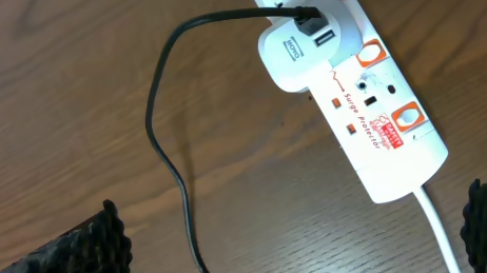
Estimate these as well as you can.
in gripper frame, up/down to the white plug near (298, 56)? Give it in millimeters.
Up by 6 millimeters
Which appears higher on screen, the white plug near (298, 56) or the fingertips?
The white plug near (298, 56)
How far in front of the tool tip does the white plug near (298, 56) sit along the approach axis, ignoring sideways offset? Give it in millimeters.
149 millimeters
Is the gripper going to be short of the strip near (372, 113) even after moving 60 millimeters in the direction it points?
Yes
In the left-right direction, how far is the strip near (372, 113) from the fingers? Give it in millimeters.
Right by 63 millimeters
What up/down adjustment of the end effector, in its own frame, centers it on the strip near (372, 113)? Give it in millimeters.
Down by 37 millimeters
